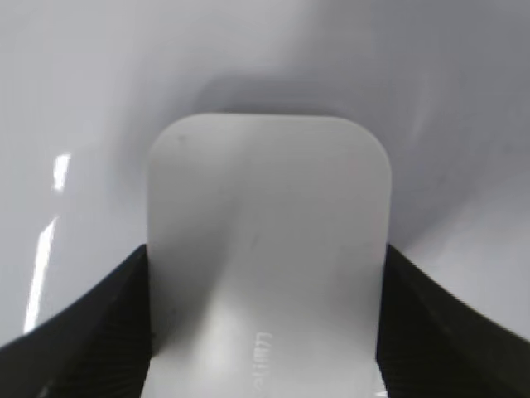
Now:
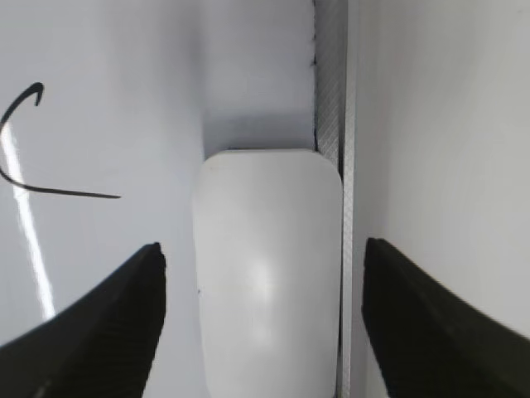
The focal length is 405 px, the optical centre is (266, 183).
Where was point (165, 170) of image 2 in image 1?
out of view
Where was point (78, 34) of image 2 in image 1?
out of view
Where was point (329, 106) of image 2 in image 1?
out of view
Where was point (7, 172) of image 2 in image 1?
out of view
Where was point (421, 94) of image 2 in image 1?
out of view
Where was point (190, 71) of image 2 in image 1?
out of view
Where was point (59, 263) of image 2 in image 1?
out of view
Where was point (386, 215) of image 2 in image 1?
out of view
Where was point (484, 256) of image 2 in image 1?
out of view
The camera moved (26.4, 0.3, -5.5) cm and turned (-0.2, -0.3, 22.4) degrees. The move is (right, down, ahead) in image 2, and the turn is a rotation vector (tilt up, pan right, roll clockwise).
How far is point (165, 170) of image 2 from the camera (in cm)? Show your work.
Same point in image 1: out of view, so can't triangulate
Depth by eye ≈ 19.5 cm
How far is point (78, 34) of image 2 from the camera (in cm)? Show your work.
Same point in image 1: out of view, so can't triangulate
Depth by eye ≈ 17.6 cm
